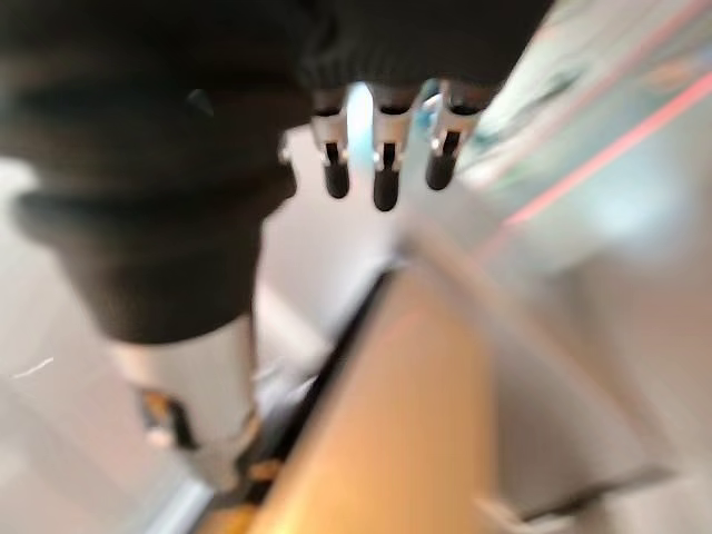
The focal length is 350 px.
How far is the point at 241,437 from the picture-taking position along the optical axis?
0.143 meters

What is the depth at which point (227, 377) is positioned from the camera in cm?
11.5

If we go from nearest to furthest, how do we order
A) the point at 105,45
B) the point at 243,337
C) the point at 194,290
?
the point at 105,45 → the point at 194,290 → the point at 243,337

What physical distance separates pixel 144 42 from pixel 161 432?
0.386ft

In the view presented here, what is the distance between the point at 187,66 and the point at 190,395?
94 mm

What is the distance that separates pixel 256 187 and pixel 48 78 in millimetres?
33

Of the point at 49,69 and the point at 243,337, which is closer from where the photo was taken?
the point at 49,69

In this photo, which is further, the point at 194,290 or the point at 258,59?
the point at 194,290

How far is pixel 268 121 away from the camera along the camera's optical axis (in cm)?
6.1

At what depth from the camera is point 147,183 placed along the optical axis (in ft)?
0.190

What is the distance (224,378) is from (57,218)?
68mm

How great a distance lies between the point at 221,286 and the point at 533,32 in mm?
85

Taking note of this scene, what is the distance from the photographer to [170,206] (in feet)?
0.189

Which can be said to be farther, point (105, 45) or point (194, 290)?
point (194, 290)

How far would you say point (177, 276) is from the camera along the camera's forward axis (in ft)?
0.244

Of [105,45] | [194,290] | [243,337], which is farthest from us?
[243,337]

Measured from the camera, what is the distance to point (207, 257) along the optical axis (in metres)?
0.063

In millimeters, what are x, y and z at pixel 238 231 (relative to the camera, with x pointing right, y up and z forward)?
(-18, 9, 62)

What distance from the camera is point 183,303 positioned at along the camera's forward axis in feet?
0.289

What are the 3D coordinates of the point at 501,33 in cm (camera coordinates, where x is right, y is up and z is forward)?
(2.8, 4.4, 6.2)

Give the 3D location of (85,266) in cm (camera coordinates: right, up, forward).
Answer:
(-5.5, 0.4, 7.6)

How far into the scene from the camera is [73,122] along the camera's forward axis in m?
0.055

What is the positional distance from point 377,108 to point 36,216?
0.108 meters
